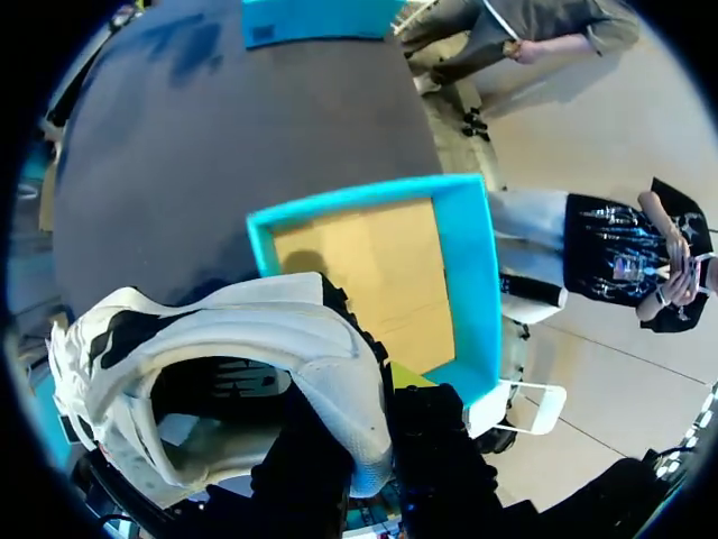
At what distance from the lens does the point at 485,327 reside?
37.1cm

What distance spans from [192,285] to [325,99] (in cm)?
39.5

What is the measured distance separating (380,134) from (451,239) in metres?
0.230

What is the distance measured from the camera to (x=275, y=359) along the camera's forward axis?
77 mm

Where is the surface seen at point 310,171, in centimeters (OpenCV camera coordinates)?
(-10.4, -16.9, 34.6)

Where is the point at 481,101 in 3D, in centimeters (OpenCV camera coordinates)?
(73.0, -118.9, 116.3)

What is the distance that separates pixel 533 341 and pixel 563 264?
1363 millimetres

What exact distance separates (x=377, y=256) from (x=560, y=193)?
0.753 metres

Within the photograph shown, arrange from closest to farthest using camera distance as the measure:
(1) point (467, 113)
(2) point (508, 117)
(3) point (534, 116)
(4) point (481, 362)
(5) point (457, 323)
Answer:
1. (4) point (481, 362)
2. (5) point (457, 323)
3. (3) point (534, 116)
4. (2) point (508, 117)
5. (1) point (467, 113)

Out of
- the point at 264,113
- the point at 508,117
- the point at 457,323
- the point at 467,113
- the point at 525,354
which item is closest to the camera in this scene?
the point at 264,113

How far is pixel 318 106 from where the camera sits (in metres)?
0.328

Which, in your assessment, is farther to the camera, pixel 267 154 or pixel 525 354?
pixel 525 354

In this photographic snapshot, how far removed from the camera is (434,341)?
18.27 inches

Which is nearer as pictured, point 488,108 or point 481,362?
point 481,362

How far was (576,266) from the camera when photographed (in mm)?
602

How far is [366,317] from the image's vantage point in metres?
0.409

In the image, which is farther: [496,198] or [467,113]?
[467,113]

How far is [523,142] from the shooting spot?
106.0cm

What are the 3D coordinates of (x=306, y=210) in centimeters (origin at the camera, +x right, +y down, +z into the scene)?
(-7.3, -7.0, 24.1)

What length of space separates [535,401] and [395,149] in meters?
2.376

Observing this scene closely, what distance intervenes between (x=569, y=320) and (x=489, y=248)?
153.7cm

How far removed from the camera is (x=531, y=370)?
174.7cm

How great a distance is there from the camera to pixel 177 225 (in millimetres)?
282
